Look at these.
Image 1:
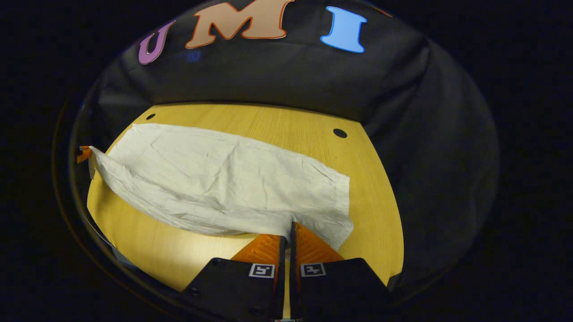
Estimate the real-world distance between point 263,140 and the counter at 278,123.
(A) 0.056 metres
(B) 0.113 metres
(B) 0.113 metres
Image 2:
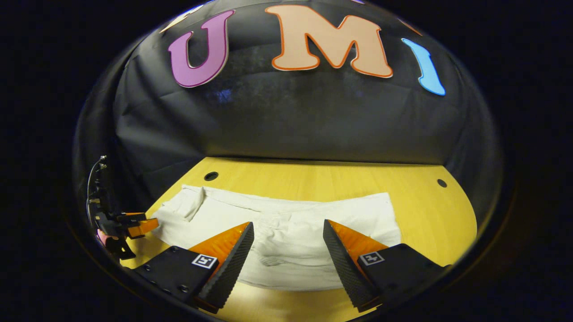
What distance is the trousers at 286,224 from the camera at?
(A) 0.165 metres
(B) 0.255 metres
(B) 0.255 metres
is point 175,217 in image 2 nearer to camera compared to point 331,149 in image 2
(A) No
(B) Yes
(B) Yes
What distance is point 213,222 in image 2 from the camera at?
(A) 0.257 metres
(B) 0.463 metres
(A) 0.257 metres
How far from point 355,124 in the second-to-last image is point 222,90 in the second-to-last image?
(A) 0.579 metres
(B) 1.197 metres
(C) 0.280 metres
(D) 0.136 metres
(A) 0.579 metres
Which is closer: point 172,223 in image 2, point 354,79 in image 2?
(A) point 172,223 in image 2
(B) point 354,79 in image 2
(A) point 172,223 in image 2
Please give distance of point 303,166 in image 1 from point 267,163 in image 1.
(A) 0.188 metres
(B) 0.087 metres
(B) 0.087 metres
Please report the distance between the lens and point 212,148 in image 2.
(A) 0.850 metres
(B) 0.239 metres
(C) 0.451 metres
(C) 0.451 metres
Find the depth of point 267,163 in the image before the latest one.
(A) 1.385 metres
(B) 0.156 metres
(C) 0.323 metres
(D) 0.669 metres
(C) 0.323 metres
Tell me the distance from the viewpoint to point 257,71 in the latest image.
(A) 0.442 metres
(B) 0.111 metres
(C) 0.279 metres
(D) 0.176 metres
(C) 0.279 metres
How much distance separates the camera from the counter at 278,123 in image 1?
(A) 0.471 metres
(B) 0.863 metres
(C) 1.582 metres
(A) 0.471 metres
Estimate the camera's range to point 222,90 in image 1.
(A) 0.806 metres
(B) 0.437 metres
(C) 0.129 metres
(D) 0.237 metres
(B) 0.437 metres
